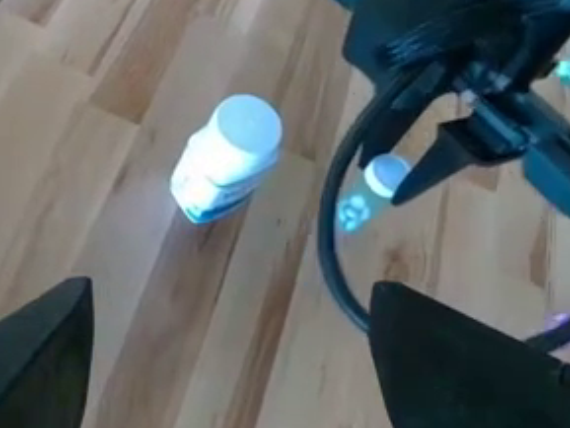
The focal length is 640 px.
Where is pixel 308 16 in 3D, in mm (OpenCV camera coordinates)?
(17, -158, 517)

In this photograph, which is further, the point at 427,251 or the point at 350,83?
the point at 350,83

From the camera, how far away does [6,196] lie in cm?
36.4

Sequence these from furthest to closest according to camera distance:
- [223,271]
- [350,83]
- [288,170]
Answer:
1. [350,83]
2. [288,170]
3. [223,271]

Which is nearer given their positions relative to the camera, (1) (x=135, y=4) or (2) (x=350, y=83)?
(1) (x=135, y=4)

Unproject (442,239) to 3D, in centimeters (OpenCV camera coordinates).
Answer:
(10.8, 1.8, 47.0)

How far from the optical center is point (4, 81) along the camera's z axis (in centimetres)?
39.5

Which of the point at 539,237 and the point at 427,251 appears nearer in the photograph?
the point at 427,251

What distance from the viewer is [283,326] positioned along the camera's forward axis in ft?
1.30

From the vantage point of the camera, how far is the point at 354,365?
1.328ft

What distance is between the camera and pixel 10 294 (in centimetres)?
34.3

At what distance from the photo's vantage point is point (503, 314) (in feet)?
1.52

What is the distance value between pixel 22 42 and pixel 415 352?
0.40 meters

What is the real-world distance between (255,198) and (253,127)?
87 millimetres

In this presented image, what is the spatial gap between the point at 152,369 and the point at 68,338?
0.940 feet

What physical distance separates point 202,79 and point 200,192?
0.370 feet

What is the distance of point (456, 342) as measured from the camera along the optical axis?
8.6 centimetres

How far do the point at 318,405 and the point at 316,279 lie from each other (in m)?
0.08

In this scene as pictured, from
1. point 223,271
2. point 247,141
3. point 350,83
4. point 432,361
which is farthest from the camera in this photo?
point 350,83

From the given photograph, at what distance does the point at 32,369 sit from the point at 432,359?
0.05m

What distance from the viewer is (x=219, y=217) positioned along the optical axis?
16.22 inches

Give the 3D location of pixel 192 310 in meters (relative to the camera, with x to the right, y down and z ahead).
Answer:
(-0.056, 0.058, 0.380)

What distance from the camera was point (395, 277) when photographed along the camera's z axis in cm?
44.2
